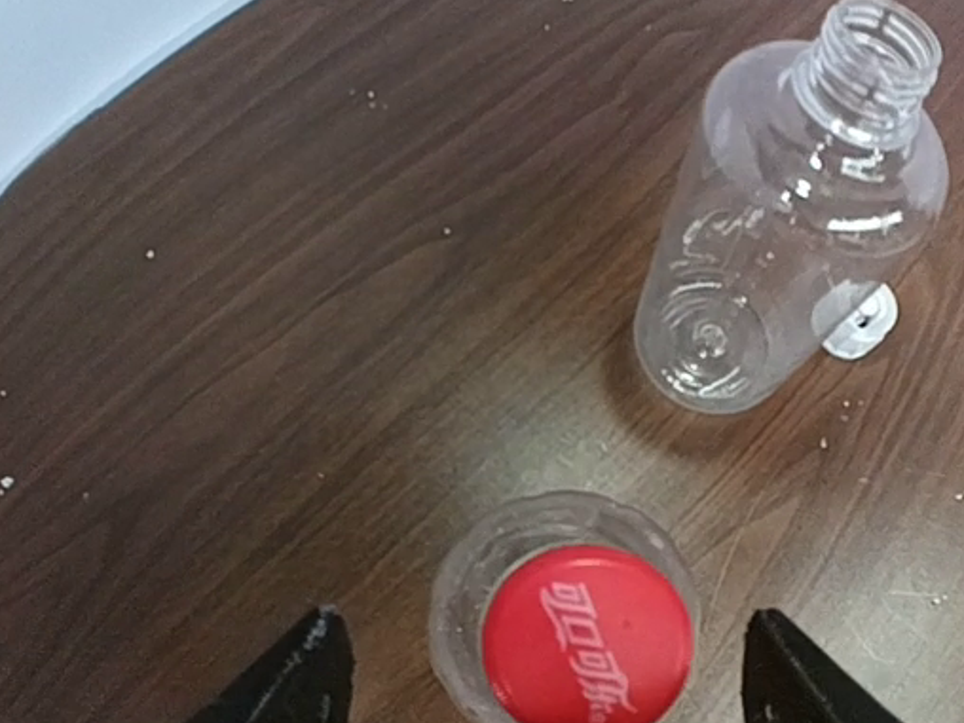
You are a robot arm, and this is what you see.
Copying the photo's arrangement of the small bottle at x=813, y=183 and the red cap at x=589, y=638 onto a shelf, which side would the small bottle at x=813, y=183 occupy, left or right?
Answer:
right
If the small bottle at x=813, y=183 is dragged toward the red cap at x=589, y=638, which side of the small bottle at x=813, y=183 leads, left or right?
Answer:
left
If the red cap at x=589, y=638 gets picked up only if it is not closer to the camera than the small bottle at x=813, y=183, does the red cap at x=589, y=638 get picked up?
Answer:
no
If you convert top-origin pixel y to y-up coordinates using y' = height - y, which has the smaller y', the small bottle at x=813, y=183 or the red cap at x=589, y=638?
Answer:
the red cap
